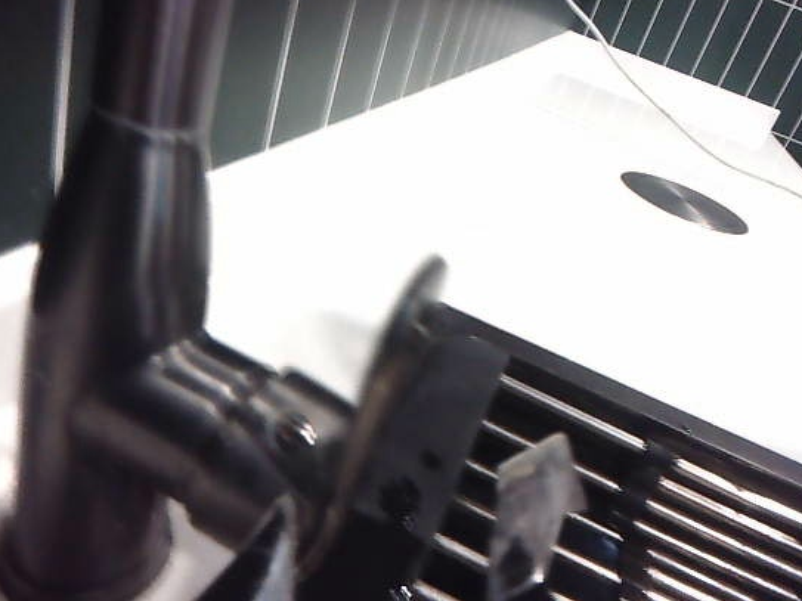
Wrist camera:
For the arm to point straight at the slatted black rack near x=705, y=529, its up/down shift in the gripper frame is 22.3 centimeters down.
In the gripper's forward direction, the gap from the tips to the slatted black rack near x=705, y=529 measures 19.3 centimeters.
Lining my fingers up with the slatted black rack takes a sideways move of 14.5 centimeters right.
